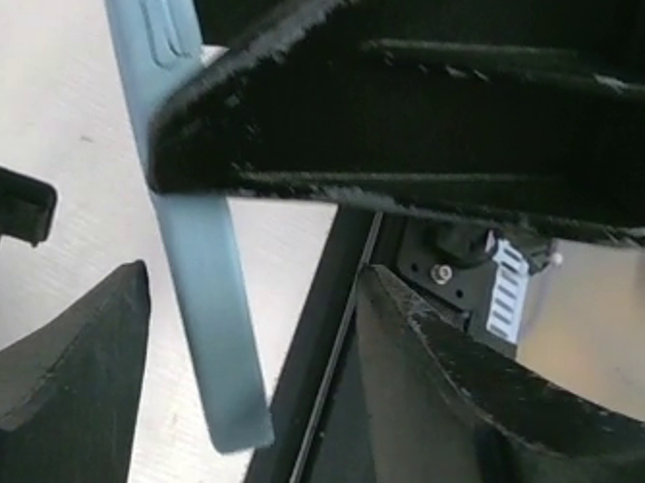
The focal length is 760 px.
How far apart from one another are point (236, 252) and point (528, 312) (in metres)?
0.49

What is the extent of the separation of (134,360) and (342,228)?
38.8 cm

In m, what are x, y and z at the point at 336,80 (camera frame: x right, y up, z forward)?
(0.002, 0.024, 0.112)

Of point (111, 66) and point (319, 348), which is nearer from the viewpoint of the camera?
point (111, 66)

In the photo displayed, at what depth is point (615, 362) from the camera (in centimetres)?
61.8

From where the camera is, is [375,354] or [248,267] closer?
[375,354]

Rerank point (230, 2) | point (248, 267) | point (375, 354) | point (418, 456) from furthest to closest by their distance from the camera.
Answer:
point (248, 267)
point (230, 2)
point (375, 354)
point (418, 456)

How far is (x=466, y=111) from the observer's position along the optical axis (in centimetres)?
11.8

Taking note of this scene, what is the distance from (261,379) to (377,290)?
0.03 meters

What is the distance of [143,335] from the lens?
14.3cm

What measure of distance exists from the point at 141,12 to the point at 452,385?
2.72 inches

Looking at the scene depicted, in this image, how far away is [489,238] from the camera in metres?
0.57

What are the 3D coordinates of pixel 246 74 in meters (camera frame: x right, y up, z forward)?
(-0.011, 0.024, 0.108)

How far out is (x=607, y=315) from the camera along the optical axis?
628 mm

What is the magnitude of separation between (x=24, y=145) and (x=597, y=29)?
36.8cm

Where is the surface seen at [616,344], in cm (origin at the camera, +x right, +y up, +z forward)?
(23.1, -8.1, 62.4)

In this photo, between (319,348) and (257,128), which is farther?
(319,348)

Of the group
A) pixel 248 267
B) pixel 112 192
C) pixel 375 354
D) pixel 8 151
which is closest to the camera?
pixel 375 354

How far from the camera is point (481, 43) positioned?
0.372ft

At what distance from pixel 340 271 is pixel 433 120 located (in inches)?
15.49

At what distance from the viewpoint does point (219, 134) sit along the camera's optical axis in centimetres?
11.2

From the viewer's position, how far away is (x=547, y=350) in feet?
1.91

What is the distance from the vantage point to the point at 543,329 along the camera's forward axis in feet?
1.93
